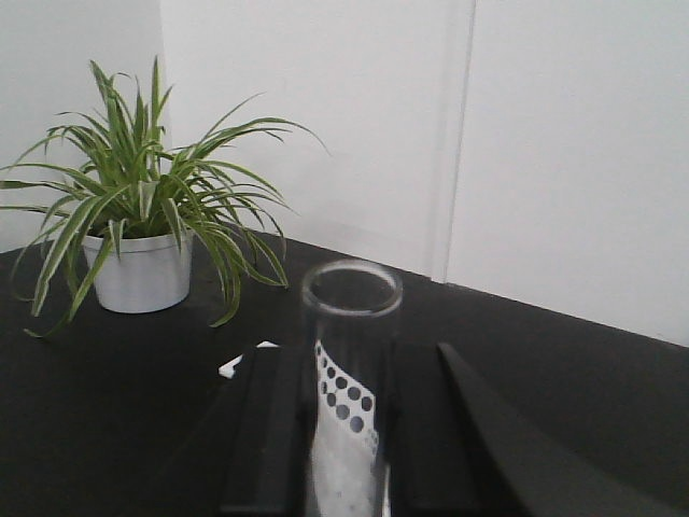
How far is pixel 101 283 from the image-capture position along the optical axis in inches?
32.08

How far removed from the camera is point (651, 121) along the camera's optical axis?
0.758 meters

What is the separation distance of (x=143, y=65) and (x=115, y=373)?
783 millimetres

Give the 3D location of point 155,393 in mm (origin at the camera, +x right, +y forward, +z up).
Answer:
(-226, 645, -183)

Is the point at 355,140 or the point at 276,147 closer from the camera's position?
the point at 355,140

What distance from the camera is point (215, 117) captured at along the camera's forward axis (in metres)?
1.208

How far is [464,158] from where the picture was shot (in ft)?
3.013

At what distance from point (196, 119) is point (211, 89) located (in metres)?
0.089

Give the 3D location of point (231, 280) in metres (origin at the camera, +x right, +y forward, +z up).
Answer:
(-0.193, 0.919, -0.067)

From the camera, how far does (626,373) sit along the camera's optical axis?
2.424 feet

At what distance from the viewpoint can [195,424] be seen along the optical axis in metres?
0.595

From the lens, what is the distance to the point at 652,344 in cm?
81.6

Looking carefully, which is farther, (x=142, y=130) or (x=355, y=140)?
(x=355, y=140)

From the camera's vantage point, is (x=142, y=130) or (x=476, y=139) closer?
(x=142, y=130)

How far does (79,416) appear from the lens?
601 mm

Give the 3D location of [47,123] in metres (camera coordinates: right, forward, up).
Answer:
(-0.579, 1.052, 0.234)

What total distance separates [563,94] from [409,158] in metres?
0.277

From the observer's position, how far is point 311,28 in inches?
39.72

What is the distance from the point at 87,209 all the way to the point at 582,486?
72.3 cm

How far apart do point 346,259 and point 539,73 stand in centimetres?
49.4

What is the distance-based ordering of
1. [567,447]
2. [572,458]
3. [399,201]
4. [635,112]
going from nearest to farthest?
1. [572,458]
2. [567,447]
3. [635,112]
4. [399,201]

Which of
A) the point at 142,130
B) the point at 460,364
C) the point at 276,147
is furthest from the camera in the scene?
the point at 276,147

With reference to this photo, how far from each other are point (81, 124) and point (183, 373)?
0.678 m
